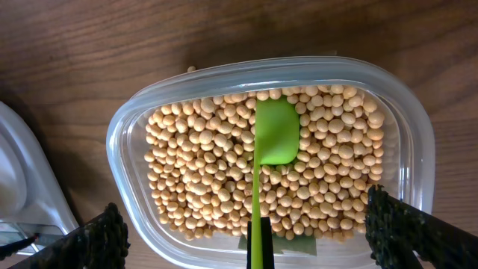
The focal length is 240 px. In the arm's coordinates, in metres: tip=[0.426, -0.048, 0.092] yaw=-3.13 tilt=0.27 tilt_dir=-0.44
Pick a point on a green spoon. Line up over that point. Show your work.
Green spoon: pixel (276, 141)
Going straight down, the gripper lands at: (258, 167)
Error right in the picture ≈ 0.010 m
Error up in the picture ≈ 0.018 m
Picture right, in the arm's axes = (cos(yaw), sin(yaw)) = (cos(-3.13), sin(-3.13)) = (-1.000, -0.012)
Picture up, in the arm's axes = (-sin(yaw), cos(yaw)) = (0.012, -1.000)
Move = error right · picture right + error up · picture up = 0.010 · (-1.000, -0.012) + 0.018 · (0.012, -1.000) = (-0.010, -0.018) m
Goal = tip + move = (0.426, -0.048) + (-0.010, -0.018) = (0.416, -0.066) m
Distance to move = √((-0.010)² + (-0.018)²) = 0.021 m
Already lined up (within 0.02 m)? 0.021 ≥ 0.02, so no
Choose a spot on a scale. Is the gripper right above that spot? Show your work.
Scale: pixel (35, 212)
Going straight down, the gripper lands at: (258, 167)
Error right in the picture ≈ -0.251 m
Error up in the picture ≈ -0.102 m
Picture right, in the arm's axes = (cos(yaw), sin(yaw)) = (cos(-3.13), sin(-3.13)) = (-1.000, -0.012)
Picture up, in the arm's axes = (-sin(yaw), cos(yaw)) = (0.012, -1.000)
Move = error right · picture right + error up · picture up = -0.251 · (-1.000, -0.012) + (-0.102) · (0.012, -1.000) = (0.250, 0.105) m
Goal = tip + move = (0.426, -0.048) + (0.250, 0.105) = (0.676, 0.057) m
Distance to move = √(0.250² + 0.105²) = 0.271 m
Lined up (within 0.02 m)? 0.271 ≥ 0.02, so no
